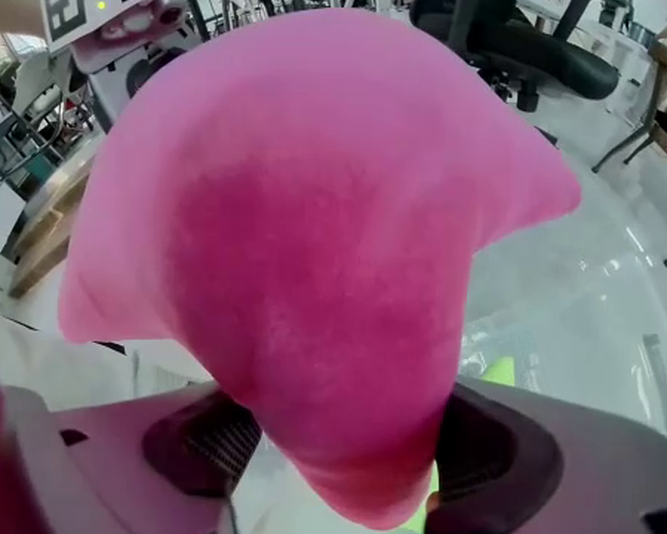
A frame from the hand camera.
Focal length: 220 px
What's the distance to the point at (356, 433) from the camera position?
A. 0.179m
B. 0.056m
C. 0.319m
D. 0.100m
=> B
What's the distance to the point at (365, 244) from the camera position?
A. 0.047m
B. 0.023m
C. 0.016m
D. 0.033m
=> A
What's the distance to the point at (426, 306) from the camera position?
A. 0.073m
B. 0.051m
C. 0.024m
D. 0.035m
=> B
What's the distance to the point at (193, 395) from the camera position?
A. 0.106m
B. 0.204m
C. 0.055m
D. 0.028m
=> C
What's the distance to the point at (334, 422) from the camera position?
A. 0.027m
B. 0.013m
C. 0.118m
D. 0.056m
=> D
